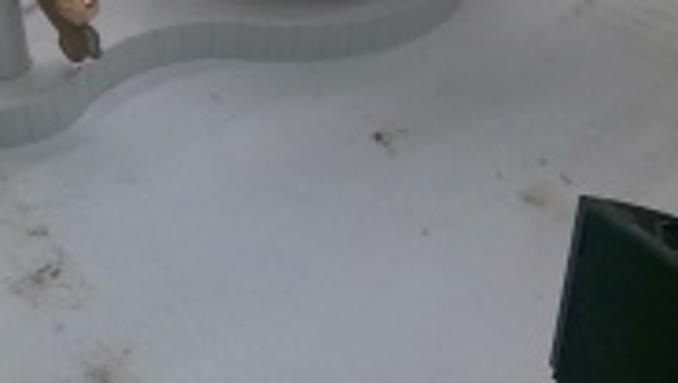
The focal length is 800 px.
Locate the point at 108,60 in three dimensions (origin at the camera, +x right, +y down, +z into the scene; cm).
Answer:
(-8.1, -4.6, 27.3)

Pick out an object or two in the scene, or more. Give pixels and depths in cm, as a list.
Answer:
- stand [186,16]: 29.3 cm

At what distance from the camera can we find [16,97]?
0.810 feet

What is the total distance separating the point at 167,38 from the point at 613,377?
223 millimetres

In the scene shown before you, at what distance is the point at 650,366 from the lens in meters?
0.095

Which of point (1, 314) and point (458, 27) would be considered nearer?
point (1, 314)

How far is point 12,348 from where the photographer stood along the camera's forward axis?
0.191 meters

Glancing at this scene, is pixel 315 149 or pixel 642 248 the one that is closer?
pixel 642 248

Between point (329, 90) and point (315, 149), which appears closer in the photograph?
point (315, 149)

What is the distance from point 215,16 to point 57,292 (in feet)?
0.429

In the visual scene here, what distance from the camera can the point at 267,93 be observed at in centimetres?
28.5

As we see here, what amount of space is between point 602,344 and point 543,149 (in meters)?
0.182

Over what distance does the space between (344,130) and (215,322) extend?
3.66 inches

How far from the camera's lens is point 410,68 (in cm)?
30.7

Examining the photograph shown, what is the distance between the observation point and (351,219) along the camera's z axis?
0.799ft

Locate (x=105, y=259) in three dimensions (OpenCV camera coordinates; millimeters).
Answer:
(-66, 19, 217)

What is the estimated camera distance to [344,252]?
9.16 inches

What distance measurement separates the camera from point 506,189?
262 millimetres
